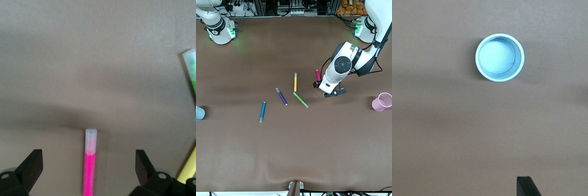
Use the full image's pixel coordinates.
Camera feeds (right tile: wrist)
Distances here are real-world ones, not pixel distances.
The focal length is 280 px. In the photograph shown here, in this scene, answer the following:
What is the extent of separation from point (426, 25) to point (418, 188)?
0.39 metres

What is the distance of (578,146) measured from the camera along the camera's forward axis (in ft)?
2.14

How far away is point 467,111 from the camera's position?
0.63 m

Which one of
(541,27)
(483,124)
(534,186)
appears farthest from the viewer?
(483,124)

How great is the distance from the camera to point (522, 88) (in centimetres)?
62.4

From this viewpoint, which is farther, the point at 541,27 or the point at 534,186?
the point at 541,27

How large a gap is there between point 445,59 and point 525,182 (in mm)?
495

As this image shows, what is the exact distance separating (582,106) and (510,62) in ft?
0.61

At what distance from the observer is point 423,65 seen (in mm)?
609

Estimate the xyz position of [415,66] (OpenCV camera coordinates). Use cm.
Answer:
(-16.9, -7.2, 60.9)

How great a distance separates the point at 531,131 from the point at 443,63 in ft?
0.82

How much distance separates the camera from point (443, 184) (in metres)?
0.67

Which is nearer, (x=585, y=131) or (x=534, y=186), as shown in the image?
(x=534, y=186)

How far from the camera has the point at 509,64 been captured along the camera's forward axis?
1.983 ft

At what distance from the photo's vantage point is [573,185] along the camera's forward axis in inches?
26.43

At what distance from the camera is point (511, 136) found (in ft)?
2.12

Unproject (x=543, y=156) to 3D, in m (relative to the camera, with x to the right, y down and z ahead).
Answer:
(0.118, 0.131, 0.656)
